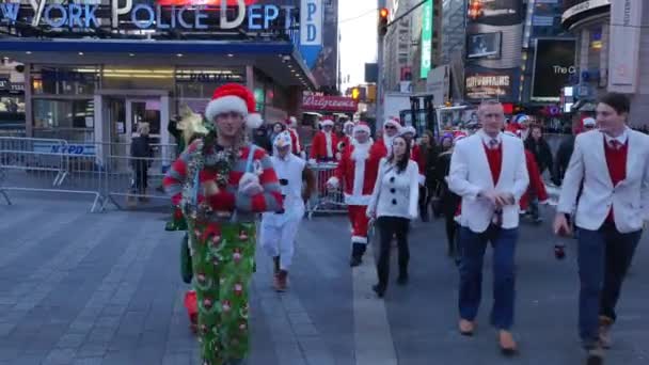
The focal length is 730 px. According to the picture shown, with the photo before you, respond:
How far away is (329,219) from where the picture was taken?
13086 mm

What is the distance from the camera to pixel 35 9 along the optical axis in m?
17.9

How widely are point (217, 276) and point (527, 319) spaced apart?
10.2ft

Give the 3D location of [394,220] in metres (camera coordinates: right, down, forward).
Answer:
(0.71, 0.38, 7.38)

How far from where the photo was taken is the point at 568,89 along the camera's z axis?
1844 inches

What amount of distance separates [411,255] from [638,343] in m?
4.13

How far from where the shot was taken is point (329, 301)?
7008 millimetres

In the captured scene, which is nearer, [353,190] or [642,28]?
[353,190]

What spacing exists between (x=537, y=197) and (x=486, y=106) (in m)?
1.36

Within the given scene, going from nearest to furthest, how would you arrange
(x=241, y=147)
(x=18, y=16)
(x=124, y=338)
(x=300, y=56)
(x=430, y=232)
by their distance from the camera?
1. (x=241, y=147)
2. (x=124, y=338)
3. (x=430, y=232)
4. (x=18, y=16)
5. (x=300, y=56)

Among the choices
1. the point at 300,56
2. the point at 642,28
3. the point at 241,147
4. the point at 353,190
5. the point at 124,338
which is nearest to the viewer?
the point at 241,147

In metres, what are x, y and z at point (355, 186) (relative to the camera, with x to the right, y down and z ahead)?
(0.38, 0.04, 8.66)

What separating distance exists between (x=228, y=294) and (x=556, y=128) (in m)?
52.8

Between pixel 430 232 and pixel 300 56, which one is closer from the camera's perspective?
pixel 430 232

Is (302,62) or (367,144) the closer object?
(367,144)

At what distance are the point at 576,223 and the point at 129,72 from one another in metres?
16.7

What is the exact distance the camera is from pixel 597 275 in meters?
5.05

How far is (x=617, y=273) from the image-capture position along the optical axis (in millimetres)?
5332

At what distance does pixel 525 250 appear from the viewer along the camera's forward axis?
32.3ft

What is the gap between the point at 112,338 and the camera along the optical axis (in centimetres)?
571

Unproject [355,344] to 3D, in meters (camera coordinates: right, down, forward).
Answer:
(0.25, 1.27, 5.70)

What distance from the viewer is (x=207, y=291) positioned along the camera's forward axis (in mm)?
4520

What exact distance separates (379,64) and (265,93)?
6.45 m
